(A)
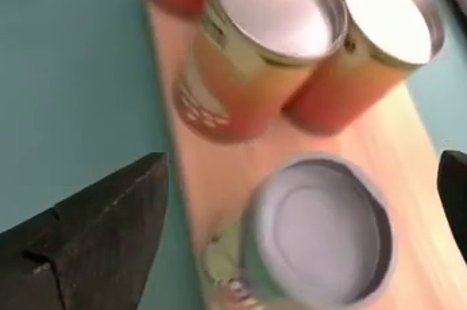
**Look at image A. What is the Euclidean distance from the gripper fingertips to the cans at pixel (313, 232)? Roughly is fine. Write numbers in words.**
eight centimetres

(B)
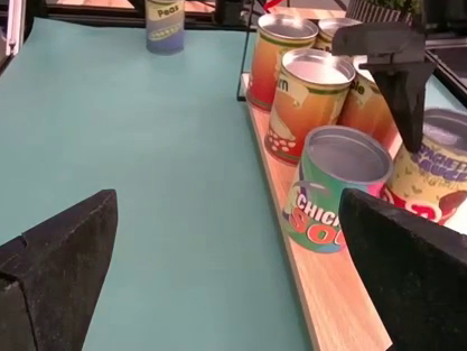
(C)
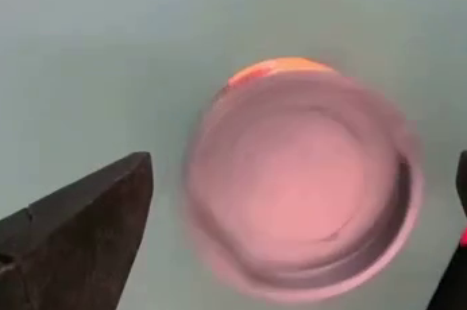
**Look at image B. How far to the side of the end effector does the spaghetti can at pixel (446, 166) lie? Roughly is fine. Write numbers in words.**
right by sixteen centimetres

